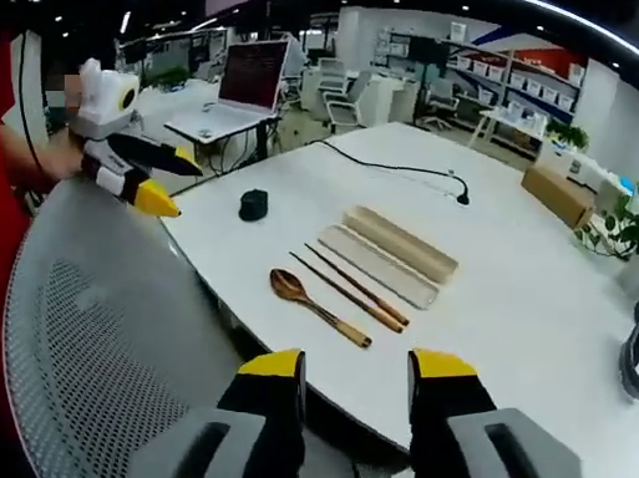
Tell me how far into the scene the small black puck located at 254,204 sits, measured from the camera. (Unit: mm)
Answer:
528mm
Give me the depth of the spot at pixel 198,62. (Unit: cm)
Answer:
418cm
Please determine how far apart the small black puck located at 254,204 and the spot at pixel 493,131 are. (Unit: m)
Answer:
5.50m
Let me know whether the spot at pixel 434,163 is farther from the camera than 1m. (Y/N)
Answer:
N
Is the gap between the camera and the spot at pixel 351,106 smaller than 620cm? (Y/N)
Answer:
Y
